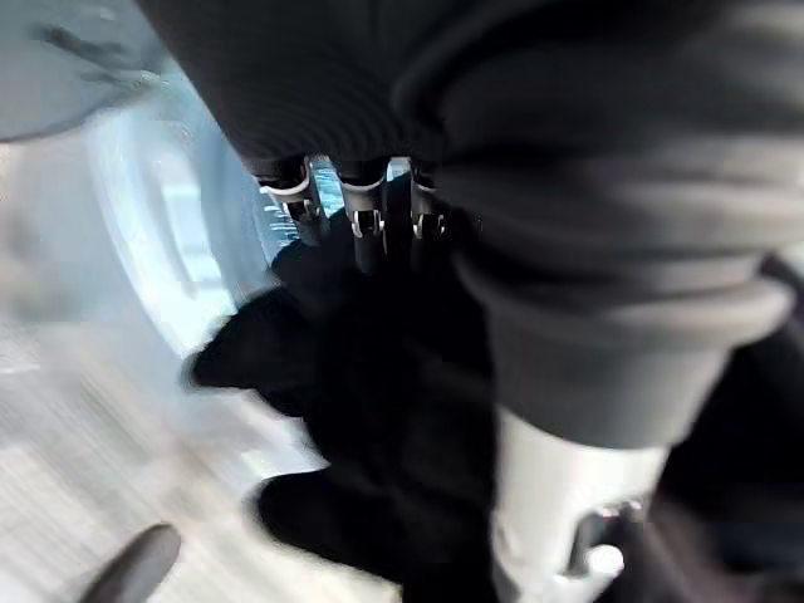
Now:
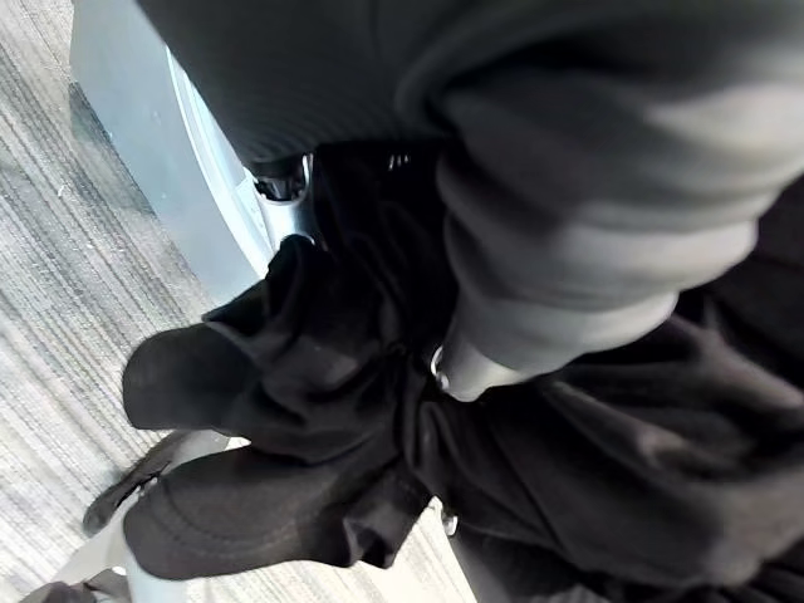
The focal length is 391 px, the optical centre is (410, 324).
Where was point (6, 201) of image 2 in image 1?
out of view
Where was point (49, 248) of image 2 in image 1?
out of view
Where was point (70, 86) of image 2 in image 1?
out of view
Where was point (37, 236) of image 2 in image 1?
out of view
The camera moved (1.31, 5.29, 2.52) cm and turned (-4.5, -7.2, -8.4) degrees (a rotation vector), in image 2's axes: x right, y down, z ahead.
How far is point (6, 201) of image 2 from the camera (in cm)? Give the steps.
In image 1: out of view, so can't triangulate
Depth ≈ 41.3 cm
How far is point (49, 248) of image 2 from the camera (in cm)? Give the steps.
In image 1: out of view, so can't triangulate
Depth ≈ 43.8 cm
